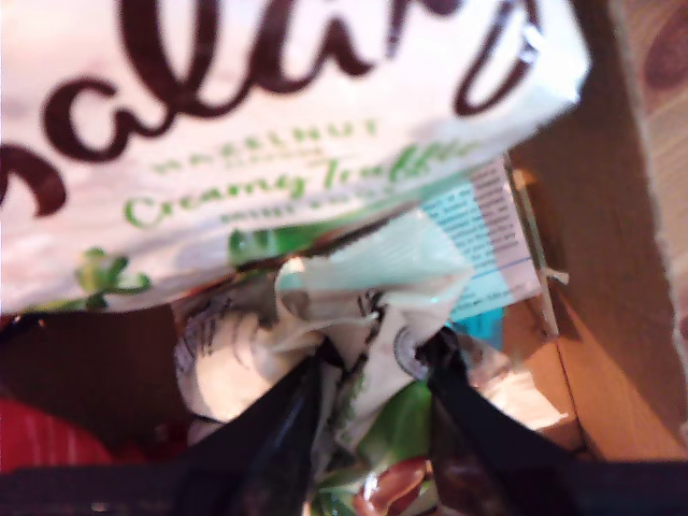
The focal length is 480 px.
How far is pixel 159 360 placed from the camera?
15.5 centimetres

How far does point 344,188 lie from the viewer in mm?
72

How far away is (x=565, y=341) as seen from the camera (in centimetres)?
16.7

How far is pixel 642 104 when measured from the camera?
14.3 cm

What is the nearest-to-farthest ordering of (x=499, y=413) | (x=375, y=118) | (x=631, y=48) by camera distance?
(x=375, y=118)
(x=499, y=413)
(x=631, y=48)

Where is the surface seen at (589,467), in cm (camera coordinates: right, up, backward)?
(2.8, -2.4, -5.7)

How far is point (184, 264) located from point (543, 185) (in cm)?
11.0

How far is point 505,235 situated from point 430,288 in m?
0.046

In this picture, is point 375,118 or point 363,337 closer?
point 375,118

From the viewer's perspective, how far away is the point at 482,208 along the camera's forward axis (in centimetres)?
14.2

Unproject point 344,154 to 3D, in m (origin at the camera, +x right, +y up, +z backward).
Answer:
(-0.001, 0.015, -0.066)

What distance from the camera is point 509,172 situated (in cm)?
14.4

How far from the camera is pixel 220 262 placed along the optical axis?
0.086 metres

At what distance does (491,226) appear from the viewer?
0.473 feet

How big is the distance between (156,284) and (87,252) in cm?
1.6

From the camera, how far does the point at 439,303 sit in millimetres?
111

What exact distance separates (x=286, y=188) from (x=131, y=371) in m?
0.114

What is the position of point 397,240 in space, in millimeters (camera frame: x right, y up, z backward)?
(10, 5, -104)

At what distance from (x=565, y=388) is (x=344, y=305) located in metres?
0.104

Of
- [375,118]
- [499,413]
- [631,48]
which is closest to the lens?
[375,118]

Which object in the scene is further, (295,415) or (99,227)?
(295,415)

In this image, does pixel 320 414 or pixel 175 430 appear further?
pixel 175 430
